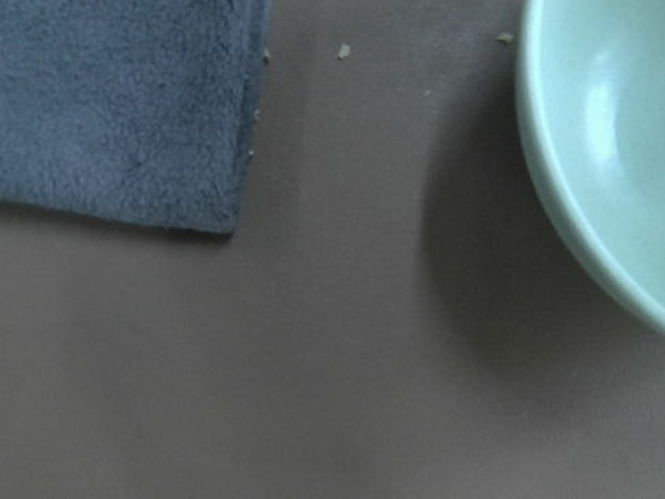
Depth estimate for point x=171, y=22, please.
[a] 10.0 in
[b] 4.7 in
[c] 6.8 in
[c] 6.8 in

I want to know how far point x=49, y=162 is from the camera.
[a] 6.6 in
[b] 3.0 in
[a] 6.6 in

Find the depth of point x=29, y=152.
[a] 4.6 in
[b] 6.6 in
[b] 6.6 in

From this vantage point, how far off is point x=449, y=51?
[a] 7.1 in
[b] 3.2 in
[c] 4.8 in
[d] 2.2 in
[a] 7.1 in

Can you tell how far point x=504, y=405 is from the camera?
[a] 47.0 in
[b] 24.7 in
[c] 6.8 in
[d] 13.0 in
[c] 6.8 in

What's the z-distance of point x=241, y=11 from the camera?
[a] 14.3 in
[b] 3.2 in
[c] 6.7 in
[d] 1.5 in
[c] 6.7 in

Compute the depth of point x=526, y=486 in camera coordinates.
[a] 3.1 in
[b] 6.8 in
[b] 6.8 in

